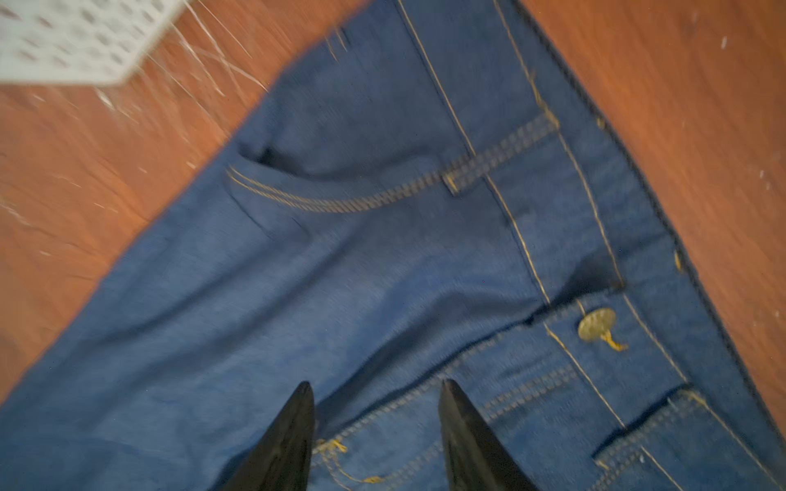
Query: Would a person carrying the white perforated basket at x=66, y=41 over to the denim at x=421, y=210 have to move it toward the right or the left side of the photo? Format: JSON
Result: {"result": "right"}
Query: Within the camera frame, is the denim at x=421, y=210 situated up or down from the white perforated basket at x=66, y=41? Format: JSON
Result: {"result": "down"}
